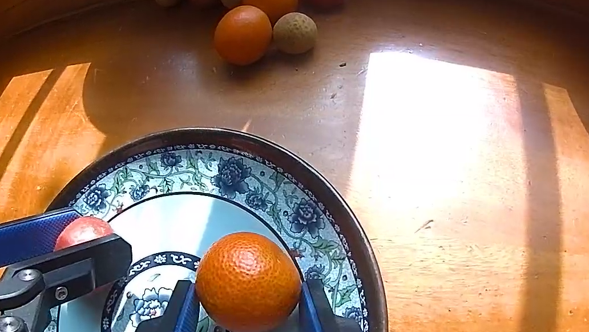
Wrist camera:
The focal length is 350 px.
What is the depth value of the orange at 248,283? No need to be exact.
0.10 m
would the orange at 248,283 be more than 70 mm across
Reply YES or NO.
NO
